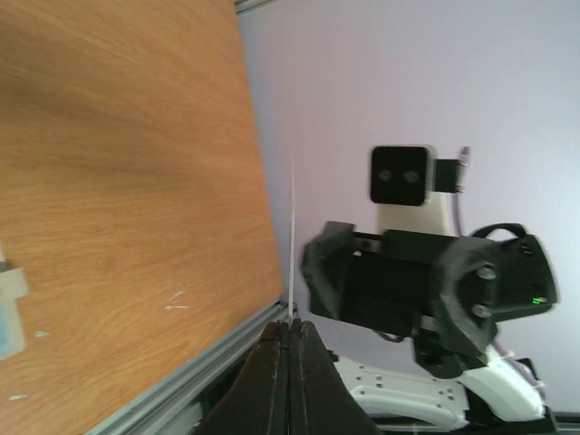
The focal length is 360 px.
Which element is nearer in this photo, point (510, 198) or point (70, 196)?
point (70, 196)

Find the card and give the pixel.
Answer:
(292, 236)

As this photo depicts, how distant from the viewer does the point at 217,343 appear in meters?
0.52

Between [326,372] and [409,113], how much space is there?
754 mm

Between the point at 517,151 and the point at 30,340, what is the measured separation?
31.24 inches

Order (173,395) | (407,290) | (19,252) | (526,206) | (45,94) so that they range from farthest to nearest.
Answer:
(526,206), (173,395), (45,94), (19,252), (407,290)

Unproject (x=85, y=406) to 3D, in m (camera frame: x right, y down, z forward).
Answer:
(-0.178, 0.170, 0.311)

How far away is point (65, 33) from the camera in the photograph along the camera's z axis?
357 millimetres

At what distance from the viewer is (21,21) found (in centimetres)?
31.6

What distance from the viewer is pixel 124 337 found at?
14.30 inches

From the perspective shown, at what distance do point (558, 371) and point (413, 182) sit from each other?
2.272 feet

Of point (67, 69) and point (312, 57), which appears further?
point (312, 57)

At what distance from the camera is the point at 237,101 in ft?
2.41

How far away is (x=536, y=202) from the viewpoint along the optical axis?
0.67 meters

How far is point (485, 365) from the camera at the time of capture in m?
0.36

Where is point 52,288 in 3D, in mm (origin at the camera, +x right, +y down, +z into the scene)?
(-201, 63, 301)

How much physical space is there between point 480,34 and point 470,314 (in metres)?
0.70

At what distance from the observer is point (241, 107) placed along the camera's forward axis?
747 millimetres
